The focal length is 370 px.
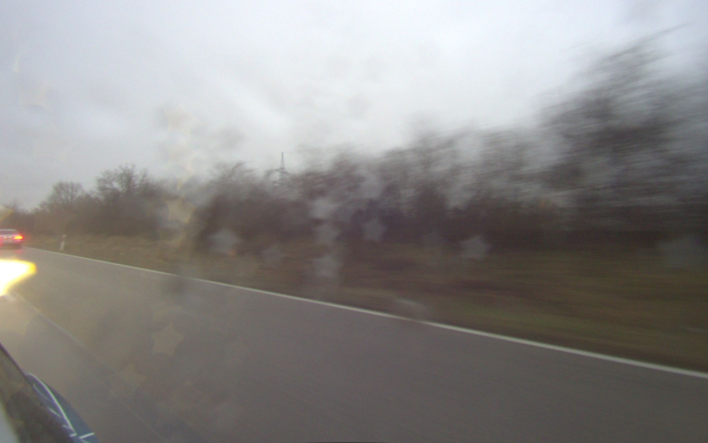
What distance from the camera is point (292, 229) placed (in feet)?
49.0

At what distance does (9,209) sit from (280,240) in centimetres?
9511

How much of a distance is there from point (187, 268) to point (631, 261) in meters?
14.0

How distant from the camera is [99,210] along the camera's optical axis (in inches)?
1368

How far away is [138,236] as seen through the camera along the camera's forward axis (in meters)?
25.1

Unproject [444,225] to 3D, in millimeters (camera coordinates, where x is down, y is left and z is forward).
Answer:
(153, -2777, 10637)

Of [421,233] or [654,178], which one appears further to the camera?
[421,233]

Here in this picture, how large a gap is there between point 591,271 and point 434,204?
4.57 metres

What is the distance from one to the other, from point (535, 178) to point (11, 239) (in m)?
33.5

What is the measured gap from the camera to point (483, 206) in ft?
32.5

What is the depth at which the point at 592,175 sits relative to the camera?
8.17 m

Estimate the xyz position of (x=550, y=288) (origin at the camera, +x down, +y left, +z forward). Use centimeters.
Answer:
(132, -406, 740)

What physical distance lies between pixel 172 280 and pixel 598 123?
11644 mm

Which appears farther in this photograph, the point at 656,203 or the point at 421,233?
the point at 421,233

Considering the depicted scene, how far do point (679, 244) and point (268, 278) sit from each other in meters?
9.95

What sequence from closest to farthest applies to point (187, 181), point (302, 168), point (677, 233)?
point (677, 233) → point (302, 168) → point (187, 181)

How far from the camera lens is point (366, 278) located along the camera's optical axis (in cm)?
1001

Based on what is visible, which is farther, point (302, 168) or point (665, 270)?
point (302, 168)

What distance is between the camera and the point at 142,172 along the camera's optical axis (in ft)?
127

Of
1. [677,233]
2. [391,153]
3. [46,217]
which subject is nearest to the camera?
[677,233]

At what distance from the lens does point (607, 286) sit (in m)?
6.89

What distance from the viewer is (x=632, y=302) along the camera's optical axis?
6389 mm

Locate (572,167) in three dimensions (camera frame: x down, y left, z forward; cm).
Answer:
(-118, -519, 850)
